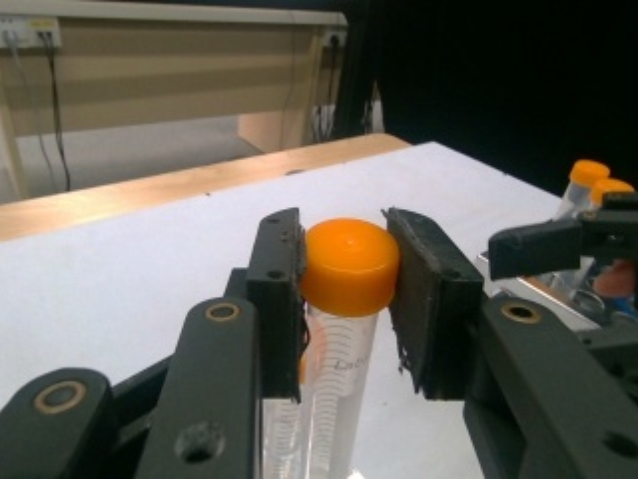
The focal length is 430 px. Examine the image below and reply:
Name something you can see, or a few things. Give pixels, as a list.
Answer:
- clear tube [349,266]

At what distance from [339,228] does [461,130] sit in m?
1.345

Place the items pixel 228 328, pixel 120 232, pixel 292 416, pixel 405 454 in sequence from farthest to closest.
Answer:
pixel 120 232 → pixel 405 454 → pixel 292 416 → pixel 228 328

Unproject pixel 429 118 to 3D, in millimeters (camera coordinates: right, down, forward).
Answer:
(361, -396, 1436)

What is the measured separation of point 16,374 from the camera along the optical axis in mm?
245

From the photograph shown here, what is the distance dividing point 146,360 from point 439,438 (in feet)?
0.601

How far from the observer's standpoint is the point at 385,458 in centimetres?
23.8

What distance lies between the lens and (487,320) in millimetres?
72

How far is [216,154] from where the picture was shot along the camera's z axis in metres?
2.227

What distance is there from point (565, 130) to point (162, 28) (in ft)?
4.133

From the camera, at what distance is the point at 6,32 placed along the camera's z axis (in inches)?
46.55

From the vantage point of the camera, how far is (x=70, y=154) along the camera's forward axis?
2003 mm

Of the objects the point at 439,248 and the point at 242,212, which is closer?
the point at 439,248

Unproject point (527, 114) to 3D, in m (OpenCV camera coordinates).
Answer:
(0.544, -0.327, 1.155)

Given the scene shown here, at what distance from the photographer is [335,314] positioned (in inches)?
3.75

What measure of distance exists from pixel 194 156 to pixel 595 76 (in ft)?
5.604

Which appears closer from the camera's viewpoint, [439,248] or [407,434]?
[439,248]

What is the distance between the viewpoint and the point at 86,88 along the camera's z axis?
4.514 feet
